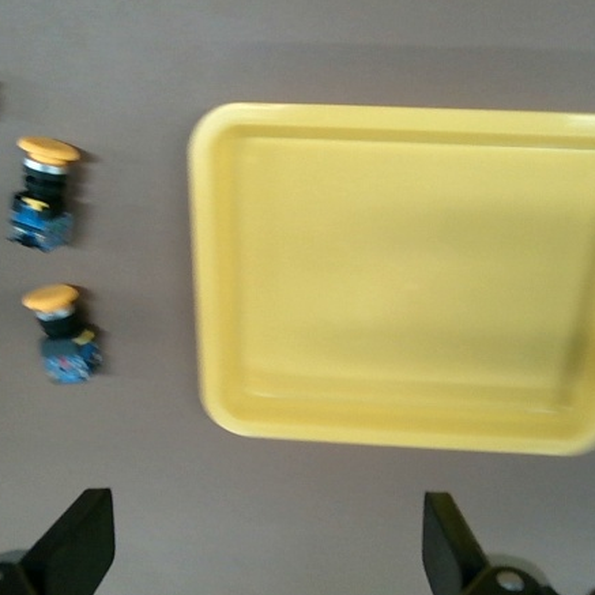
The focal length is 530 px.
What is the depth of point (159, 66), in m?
0.37
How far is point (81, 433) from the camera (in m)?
0.49
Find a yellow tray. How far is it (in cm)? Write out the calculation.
Pixel: (436, 277)
Endpoints: (429, 447), (440, 109)
Size in the image = sqrt((440 - 429)**2 + (447 - 109)**2) = 338 px
True size ~ 26.3 cm
Distance = focal length * true size / size in the image = 530 * 26.3 / 338 = 41.2 cm
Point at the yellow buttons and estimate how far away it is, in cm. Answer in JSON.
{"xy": [42, 188], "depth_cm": 38.2}
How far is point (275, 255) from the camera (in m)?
0.42
